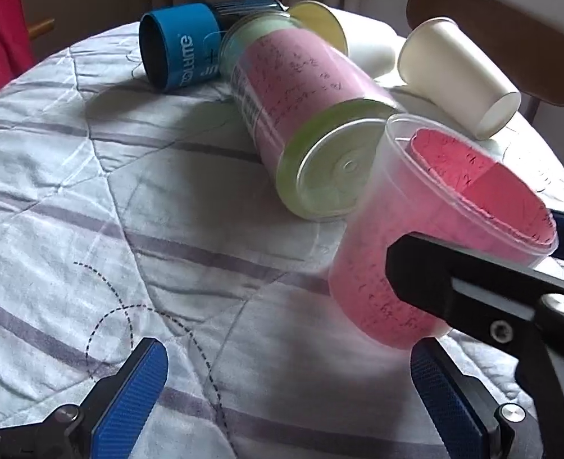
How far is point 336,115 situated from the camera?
0.122 meters

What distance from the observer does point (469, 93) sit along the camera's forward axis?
20.9cm

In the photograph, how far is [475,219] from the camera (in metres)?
0.075

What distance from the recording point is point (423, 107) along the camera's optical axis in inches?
9.79

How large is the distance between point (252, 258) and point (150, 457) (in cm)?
9.0

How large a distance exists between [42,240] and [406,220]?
0.161 metres

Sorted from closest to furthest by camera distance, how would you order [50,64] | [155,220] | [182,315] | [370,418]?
[370,418] < [182,315] < [155,220] < [50,64]

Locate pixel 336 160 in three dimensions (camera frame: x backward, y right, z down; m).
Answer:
(-0.138, 0.022, -0.028)

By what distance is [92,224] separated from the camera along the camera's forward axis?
0.497 feet

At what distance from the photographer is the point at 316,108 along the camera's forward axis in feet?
0.405

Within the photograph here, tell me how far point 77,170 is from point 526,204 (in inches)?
8.75

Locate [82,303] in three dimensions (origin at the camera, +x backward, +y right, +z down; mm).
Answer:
(-124, -83, 30)

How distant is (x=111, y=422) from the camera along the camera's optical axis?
2.72 inches

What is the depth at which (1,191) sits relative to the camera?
0.160 metres

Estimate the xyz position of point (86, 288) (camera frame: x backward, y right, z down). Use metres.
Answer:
(-0.129, -0.083, 0.024)

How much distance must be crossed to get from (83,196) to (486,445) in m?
0.198

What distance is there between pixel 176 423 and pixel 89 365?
4.1 centimetres

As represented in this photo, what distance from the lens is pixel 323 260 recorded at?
0.490 ft

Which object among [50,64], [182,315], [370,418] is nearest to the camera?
[370,418]

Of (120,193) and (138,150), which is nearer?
(120,193)

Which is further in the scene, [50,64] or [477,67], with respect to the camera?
[50,64]

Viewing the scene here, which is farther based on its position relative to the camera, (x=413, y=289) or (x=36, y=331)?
(x=36, y=331)

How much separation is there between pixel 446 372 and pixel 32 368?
0.484ft
